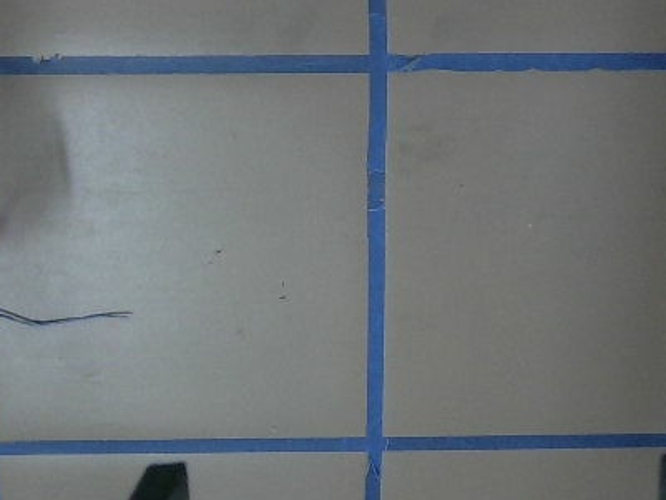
Check whether the distance from the camera to the spot at pixel [459, 334] is below 90 centimetres.
A: Yes B: No
=> A
Give me the depth of the spot at pixel [329, 377].
A: 180.7 centimetres B: 48.5 centimetres C: 93.6 centimetres D: 348.8 centimetres
=> B
How far from the spot at pixel [0, 372] is the spot at pixel [228, 389]?
A: 1.6 centimetres B: 6.8 centimetres C: 14.0 centimetres D: 3.3 centimetres
=> C
What is the depth value of the spot at pixel [34, 455]?
A: 35.2 centimetres B: 50.7 centimetres
=> B
Quick one: depth of the spot at pixel [228, 389]?
A: 48.9 centimetres B: 85.5 centimetres
=> A
How far is the spot at pixel [489, 404] to the spot at pixel [329, 377]?
A: 17.4 centimetres B: 10.1 centimetres
=> B
